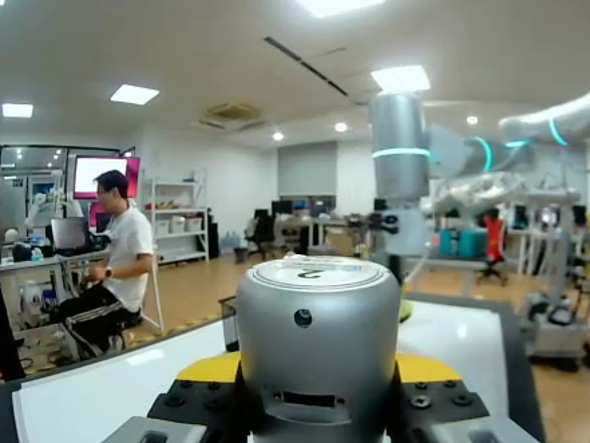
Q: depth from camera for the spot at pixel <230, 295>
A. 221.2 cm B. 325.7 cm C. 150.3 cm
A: B
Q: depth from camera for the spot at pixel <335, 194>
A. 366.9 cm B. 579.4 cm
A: B
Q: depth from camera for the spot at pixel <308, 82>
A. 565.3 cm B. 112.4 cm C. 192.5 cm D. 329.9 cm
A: D
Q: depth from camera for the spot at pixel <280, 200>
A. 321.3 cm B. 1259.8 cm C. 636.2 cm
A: C
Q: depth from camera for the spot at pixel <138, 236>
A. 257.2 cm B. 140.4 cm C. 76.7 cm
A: B
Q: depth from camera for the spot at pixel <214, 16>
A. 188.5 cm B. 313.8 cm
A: A
